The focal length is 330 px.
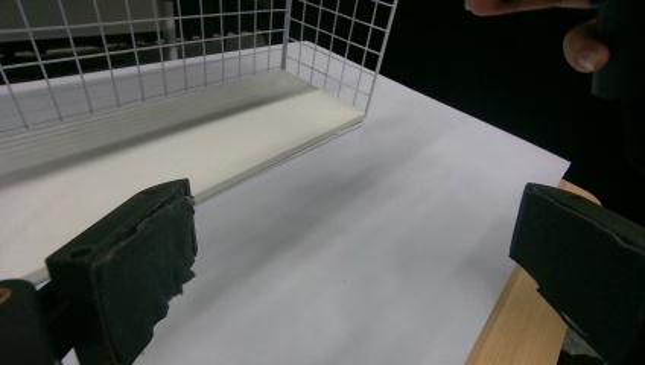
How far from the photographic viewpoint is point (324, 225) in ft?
0.906

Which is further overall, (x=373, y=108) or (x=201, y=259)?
(x=373, y=108)

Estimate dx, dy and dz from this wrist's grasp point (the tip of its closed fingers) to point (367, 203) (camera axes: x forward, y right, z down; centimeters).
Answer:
(19.5, 3.2, 1.3)

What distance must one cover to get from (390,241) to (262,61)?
1.142ft

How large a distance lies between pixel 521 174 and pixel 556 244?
0.371m

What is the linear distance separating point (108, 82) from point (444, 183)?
39.4 centimetres

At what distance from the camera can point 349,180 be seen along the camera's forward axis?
0.329 metres

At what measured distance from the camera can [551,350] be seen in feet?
0.808

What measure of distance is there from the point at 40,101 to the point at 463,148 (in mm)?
472

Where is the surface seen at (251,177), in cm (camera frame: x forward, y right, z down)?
(30.7, -6.4, -0.4)

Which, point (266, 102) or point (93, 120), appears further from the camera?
point (266, 102)

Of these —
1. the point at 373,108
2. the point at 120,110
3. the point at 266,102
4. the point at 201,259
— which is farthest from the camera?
the point at 373,108

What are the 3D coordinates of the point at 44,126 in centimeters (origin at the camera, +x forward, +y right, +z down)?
(28.7, -24.3, -4.8)

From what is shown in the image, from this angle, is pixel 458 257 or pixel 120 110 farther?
pixel 120 110

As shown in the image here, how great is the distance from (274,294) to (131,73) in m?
0.334

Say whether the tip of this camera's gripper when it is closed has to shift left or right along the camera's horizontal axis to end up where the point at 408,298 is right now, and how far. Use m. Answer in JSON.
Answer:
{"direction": "right", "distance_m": 0.052}

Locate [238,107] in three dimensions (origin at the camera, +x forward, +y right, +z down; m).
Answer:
(0.373, -0.094, -0.085)

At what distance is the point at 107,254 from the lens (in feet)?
0.189

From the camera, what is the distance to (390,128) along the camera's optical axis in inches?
16.76

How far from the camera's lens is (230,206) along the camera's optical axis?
0.900 feet

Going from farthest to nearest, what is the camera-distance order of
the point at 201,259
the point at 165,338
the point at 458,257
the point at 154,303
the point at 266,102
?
the point at 266,102, the point at 458,257, the point at 201,259, the point at 165,338, the point at 154,303

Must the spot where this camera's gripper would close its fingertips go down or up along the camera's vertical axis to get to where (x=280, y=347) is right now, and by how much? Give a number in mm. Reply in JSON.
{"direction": "down", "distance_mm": 91}

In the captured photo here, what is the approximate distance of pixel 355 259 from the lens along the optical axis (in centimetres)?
25.5

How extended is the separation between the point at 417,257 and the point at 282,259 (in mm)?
110

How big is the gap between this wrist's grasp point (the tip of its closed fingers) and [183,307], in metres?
0.149

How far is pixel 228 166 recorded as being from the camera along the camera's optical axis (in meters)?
0.293

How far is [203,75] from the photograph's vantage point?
0.423 m
